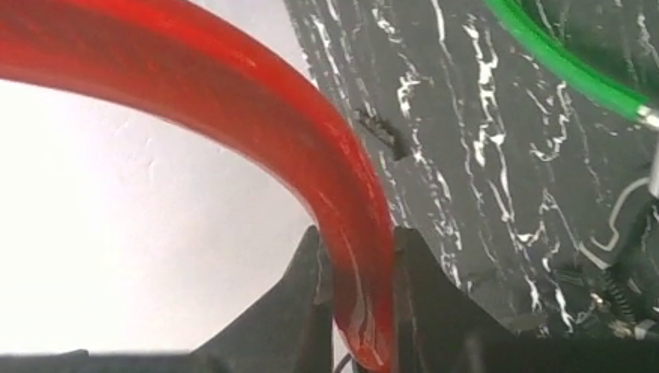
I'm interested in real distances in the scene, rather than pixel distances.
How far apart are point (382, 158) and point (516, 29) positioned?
1.094ft

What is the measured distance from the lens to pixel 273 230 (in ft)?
2.86

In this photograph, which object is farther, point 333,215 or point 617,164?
point 617,164

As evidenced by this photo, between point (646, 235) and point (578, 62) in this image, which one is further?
point (646, 235)

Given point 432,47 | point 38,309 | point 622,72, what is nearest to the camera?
point 622,72

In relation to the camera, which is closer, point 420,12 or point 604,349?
point 604,349

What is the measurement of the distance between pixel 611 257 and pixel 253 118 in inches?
11.82

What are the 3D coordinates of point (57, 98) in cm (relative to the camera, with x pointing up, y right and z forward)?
(9.8, -29.7, 73.5)

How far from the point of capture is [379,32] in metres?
0.51

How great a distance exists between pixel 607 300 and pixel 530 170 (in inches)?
3.44

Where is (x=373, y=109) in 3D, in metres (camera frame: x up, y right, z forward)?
(0.073, 0.043, 0.608)

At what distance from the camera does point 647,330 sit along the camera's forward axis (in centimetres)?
33.7

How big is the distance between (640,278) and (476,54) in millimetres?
159

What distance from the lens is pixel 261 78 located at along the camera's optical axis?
0.269 feet

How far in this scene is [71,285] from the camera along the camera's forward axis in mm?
798

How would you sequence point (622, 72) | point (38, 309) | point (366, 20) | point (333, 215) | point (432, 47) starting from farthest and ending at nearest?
point (38, 309), point (366, 20), point (432, 47), point (622, 72), point (333, 215)

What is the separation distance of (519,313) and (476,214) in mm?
85

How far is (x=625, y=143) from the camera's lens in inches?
11.73

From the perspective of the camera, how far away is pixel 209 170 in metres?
0.82

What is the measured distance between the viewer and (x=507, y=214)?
0.45 m

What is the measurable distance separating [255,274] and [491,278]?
423 millimetres

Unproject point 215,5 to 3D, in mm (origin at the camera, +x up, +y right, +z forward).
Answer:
(212, -131, 762)

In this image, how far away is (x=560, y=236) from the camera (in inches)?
15.53
